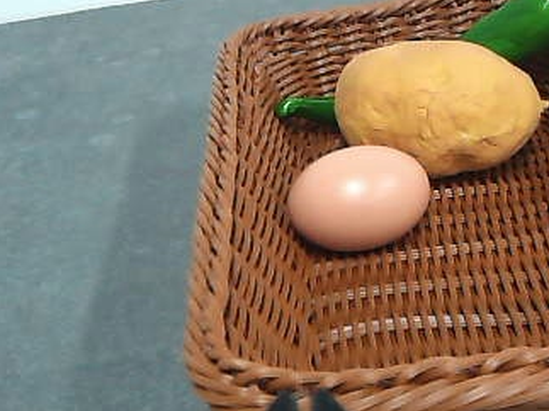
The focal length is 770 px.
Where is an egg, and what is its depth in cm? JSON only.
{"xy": [359, 196], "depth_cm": 31.0}
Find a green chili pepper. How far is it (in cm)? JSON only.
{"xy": [531, 14], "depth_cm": 37.9}
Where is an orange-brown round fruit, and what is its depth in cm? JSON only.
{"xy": [437, 106], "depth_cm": 33.3}
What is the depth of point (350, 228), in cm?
31.1
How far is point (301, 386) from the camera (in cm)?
20.1
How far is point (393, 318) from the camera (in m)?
0.297
